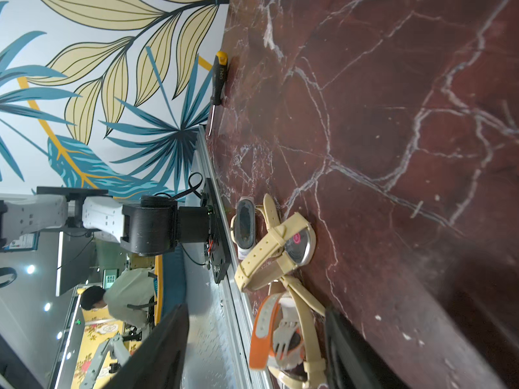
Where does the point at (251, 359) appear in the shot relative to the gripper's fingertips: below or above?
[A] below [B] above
A
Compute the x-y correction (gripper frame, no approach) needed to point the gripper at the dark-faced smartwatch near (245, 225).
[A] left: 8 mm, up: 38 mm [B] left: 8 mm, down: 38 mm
B
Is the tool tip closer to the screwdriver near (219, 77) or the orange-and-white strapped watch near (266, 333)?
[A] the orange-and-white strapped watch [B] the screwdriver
A
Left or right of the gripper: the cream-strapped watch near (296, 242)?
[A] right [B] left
A
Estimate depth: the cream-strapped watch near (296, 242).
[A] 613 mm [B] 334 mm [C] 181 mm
C
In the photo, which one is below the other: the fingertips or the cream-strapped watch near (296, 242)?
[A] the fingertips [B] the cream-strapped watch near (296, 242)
A
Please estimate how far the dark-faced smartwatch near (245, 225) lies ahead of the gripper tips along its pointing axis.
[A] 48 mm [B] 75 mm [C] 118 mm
C
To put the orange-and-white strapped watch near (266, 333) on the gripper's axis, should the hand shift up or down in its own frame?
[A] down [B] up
A
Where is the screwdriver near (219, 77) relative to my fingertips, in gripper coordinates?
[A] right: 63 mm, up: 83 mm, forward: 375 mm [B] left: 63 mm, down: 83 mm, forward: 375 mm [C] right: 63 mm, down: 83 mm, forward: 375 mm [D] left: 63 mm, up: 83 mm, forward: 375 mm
D
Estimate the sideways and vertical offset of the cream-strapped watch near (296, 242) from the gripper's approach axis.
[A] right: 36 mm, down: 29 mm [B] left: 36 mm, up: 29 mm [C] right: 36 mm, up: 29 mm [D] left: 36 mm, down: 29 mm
A
